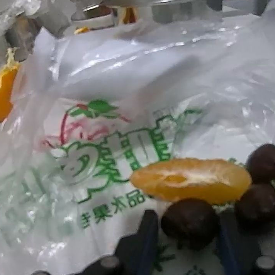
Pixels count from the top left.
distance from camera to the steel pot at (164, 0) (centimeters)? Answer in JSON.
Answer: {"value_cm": 25}
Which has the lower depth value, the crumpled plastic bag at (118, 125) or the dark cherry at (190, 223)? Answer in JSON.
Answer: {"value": "dark cherry"}
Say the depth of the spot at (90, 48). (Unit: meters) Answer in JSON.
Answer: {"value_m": 0.12}
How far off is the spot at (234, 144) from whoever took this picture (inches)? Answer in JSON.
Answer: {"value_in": 6}
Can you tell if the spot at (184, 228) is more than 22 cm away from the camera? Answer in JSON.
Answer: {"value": false}
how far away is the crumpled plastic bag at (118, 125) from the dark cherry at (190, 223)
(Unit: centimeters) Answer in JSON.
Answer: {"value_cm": 8}
